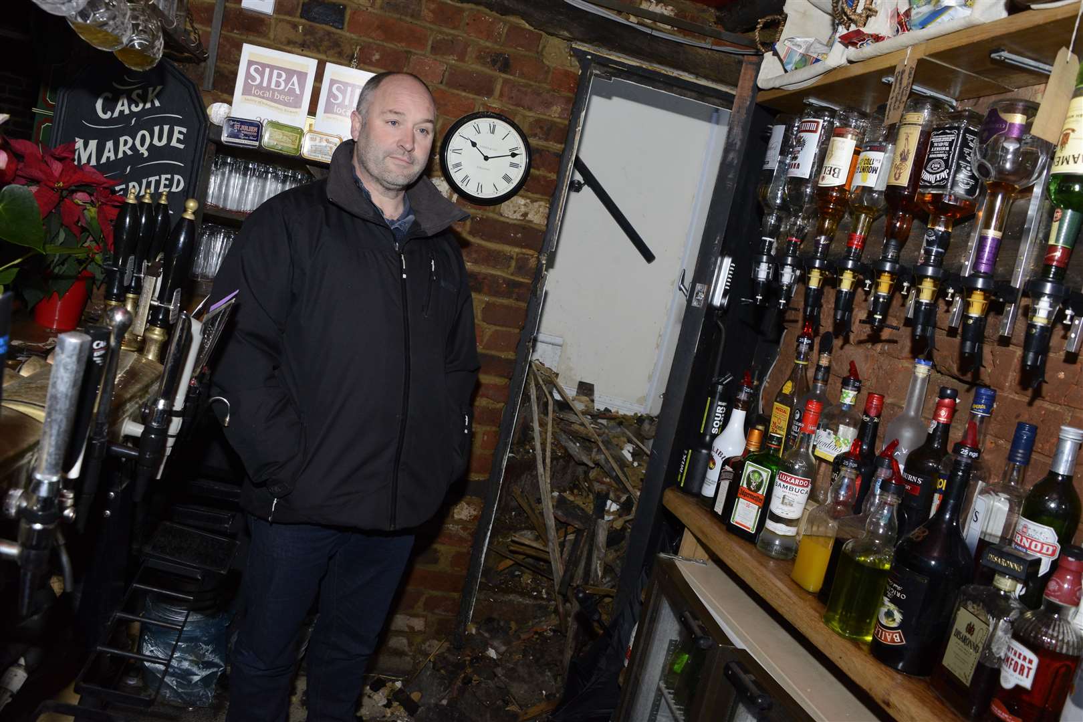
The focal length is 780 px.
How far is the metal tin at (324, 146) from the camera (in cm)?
263.7
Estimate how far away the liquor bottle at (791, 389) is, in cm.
203.3
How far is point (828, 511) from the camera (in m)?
1.639
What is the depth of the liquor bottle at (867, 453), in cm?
176.2
